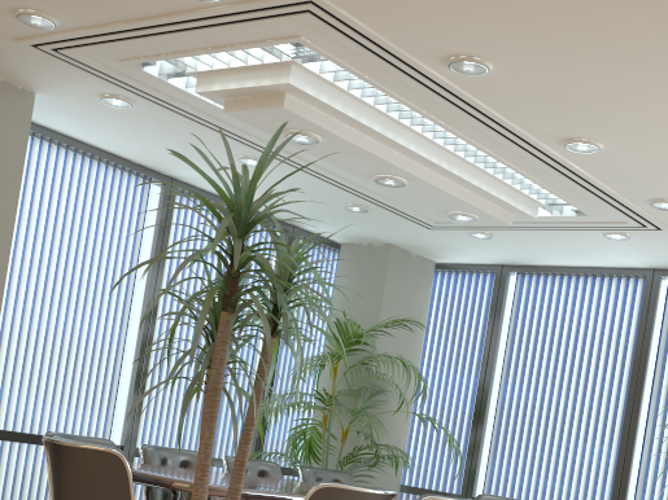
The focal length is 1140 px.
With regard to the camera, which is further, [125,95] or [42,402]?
[42,402]

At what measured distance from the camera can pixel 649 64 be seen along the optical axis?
564cm

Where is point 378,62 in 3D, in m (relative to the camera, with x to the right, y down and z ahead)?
(0.22, -0.95, 6.15)

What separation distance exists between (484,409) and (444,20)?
20.0ft

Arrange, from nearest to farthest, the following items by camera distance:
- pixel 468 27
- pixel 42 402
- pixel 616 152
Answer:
pixel 468 27 < pixel 616 152 < pixel 42 402

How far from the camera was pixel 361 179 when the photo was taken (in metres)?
8.72

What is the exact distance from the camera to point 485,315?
1138 cm

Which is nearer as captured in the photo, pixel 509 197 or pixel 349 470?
pixel 509 197

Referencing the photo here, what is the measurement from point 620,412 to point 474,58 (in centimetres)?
529

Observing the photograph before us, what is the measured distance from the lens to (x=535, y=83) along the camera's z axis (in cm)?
614

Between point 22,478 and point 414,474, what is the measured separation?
4281 mm

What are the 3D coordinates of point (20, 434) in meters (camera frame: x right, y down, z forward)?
(-2.36, 1.37, 8.44)

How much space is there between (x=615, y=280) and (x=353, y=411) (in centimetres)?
275

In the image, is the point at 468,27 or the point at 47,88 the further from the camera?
the point at 47,88

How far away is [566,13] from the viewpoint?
522 centimetres

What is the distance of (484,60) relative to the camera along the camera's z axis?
5922 mm

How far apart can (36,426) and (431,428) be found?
14.1 ft

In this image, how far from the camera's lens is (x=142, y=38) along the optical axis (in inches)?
250

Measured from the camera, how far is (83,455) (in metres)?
5.59

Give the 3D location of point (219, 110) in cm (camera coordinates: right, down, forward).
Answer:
(-73, -87, 748)

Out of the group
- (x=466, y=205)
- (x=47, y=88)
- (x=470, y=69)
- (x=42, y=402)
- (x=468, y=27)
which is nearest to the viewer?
(x=468, y=27)

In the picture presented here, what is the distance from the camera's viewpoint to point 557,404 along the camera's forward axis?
10.7 metres

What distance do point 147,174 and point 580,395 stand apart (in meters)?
4.38
